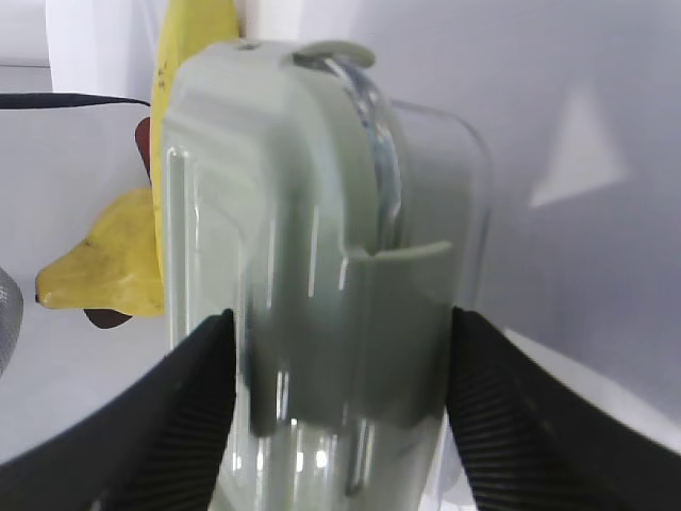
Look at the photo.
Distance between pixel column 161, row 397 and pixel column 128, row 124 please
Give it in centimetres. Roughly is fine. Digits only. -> 29
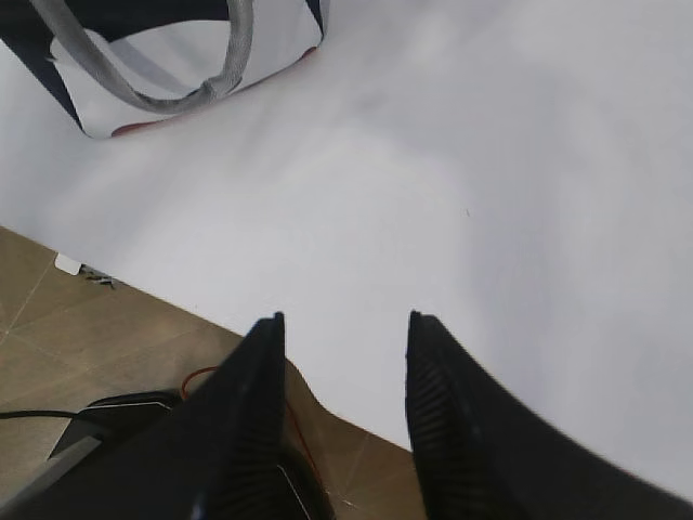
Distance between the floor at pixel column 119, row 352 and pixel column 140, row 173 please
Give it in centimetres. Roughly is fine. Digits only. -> 92
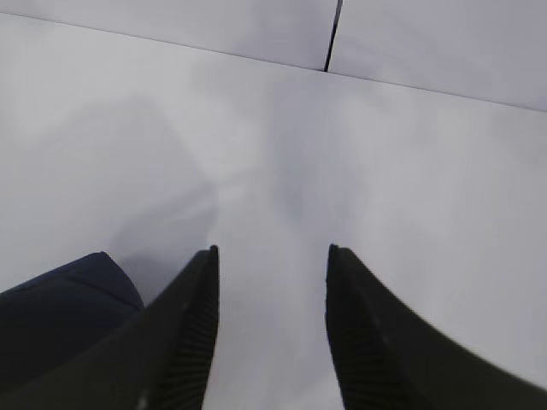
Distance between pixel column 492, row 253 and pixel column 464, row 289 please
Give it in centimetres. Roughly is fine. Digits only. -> 4
